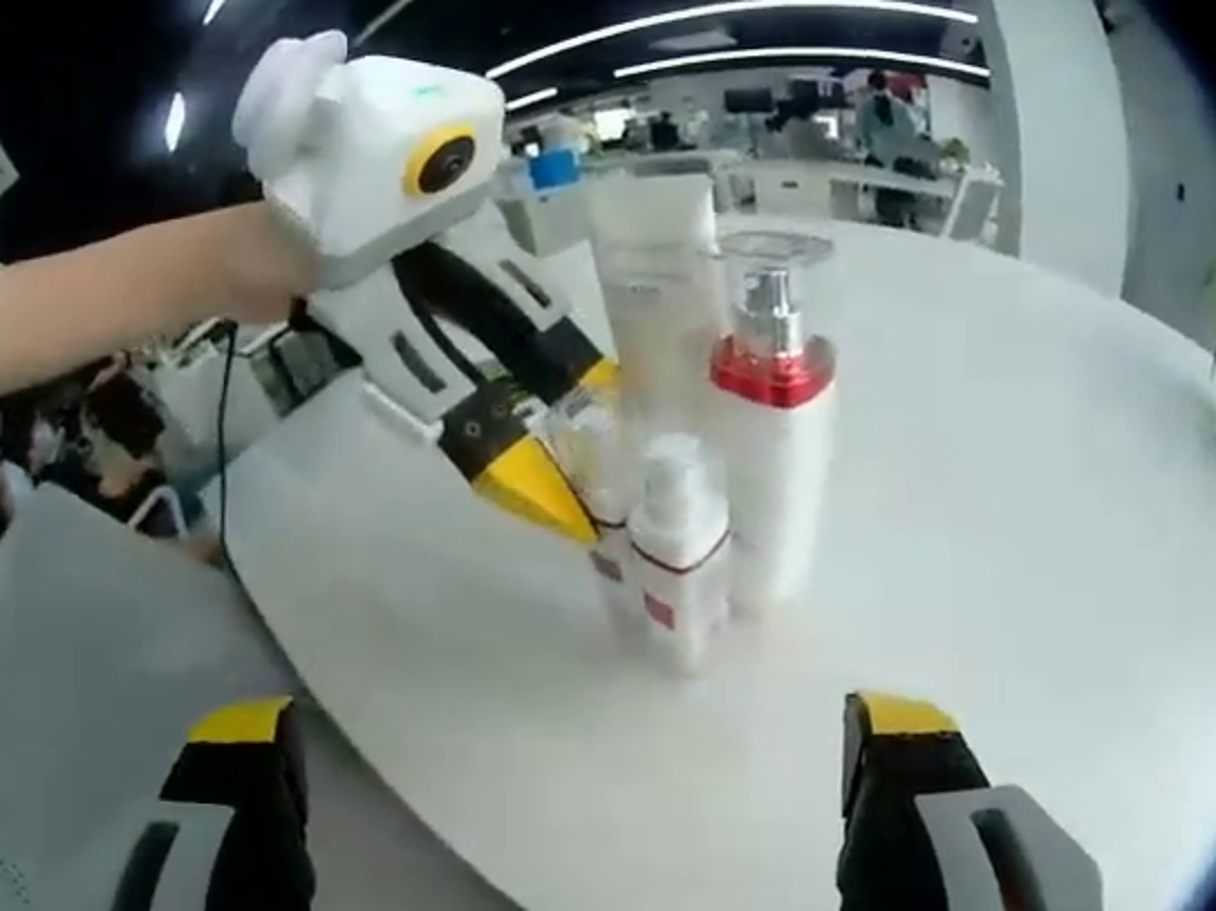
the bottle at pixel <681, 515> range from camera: 140 millimeters
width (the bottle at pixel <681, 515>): 32 millimeters
